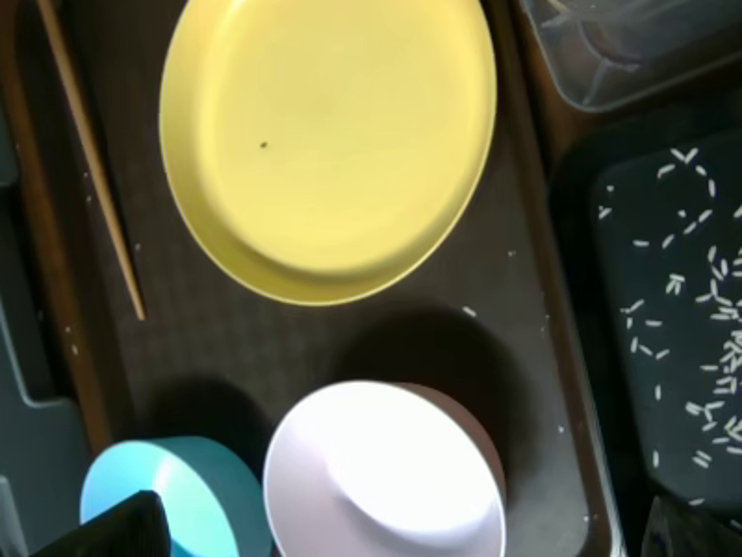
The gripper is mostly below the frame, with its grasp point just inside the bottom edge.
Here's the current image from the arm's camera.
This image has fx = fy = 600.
The light blue bowl at 188,468 is located 246 mm from the end effector's fingertips.
The Euclidean distance from the gripper fingertips to the white bowl at 381,483 is 225 mm.
Seen from the wrist camera, the yellow plate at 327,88 is offset from the fingertips by 37 mm left.
